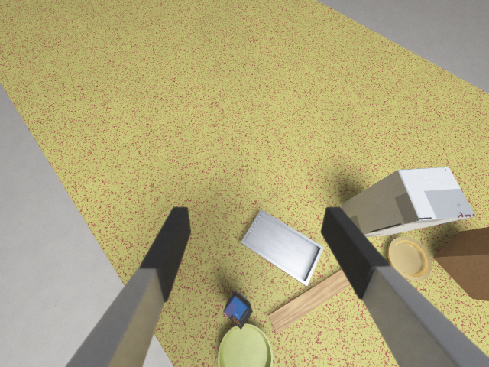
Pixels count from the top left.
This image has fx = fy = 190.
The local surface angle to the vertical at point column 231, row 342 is 89°.
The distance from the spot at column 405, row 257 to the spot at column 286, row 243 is 15 cm.
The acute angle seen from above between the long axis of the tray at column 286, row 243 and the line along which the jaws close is 32°.
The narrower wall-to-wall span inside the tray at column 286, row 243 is 4 cm.
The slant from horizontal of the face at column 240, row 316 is 0°.
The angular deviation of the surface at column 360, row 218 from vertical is 0°.
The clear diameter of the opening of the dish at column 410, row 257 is 4 cm.
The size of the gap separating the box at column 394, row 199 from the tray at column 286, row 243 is 4 cm.
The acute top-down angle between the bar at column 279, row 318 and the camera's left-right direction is 27°.
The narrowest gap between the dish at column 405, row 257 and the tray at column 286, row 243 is 8 cm.
